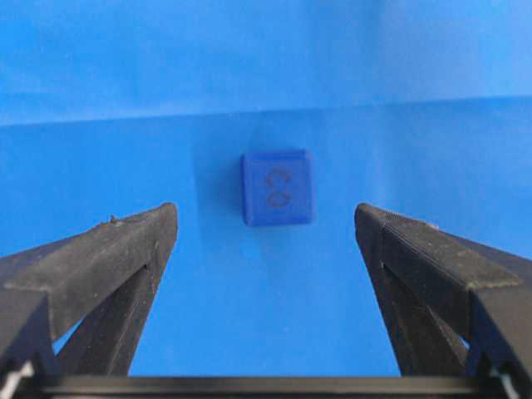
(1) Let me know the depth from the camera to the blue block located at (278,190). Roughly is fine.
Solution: approx. 28 cm
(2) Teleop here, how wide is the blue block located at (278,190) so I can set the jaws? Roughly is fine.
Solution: approx. 4 cm
